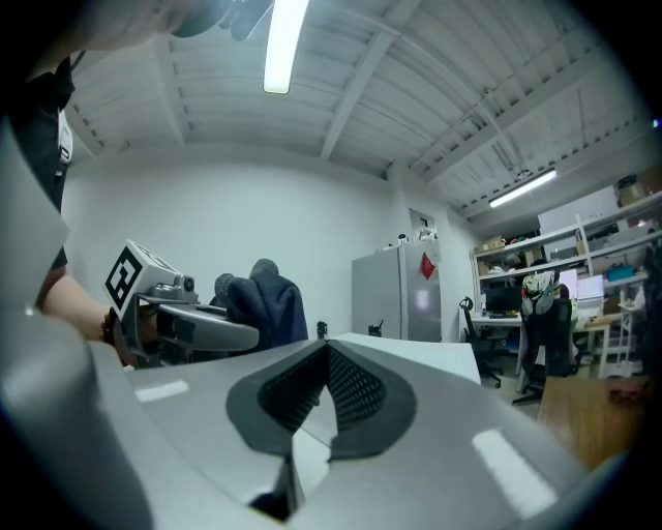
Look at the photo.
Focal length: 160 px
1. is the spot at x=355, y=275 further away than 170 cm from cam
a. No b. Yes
a
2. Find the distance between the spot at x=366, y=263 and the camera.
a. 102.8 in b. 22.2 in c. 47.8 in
c
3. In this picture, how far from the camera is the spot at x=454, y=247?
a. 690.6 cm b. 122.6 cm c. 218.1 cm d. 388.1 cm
c
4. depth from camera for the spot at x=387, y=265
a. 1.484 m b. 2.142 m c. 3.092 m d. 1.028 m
d
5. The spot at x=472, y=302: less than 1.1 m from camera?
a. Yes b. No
b
